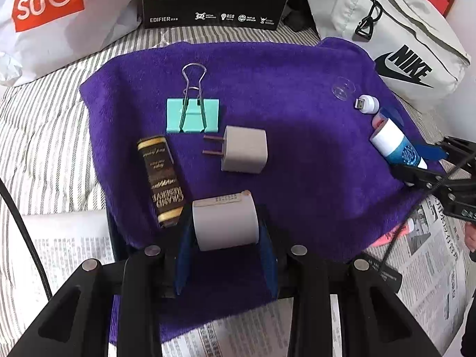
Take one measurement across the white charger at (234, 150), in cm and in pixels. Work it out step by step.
True size ≈ 3.1 cm
Edge pixels: (233, 171), (237, 126)
Size in the image = √((237 - 233)² + (171 - 126)²) = 45 px
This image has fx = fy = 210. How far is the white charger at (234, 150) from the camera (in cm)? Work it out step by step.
Distance = focal length × true size / size in the image = 210 × 3.1 / 45 = 14.5 cm
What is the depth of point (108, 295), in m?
0.06
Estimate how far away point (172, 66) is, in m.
0.18
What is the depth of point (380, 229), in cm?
11.6
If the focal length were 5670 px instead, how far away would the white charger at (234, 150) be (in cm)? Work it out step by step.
Distance = focal length × true size / size in the image = 5670 × 3.1 / 45 = 390.6 cm
